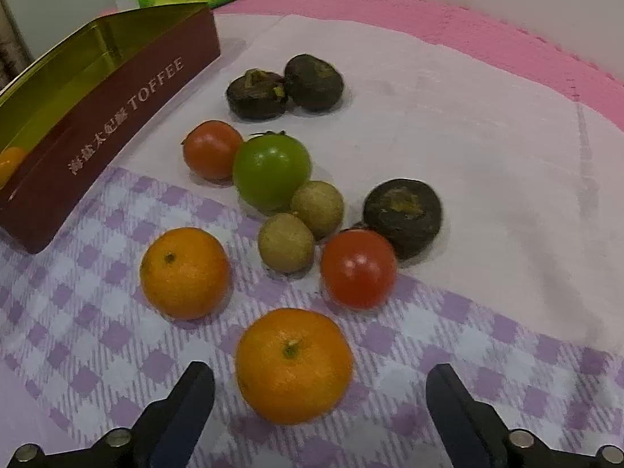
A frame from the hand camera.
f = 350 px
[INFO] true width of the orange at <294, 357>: 3.9 cm
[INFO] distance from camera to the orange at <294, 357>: 10.6 cm
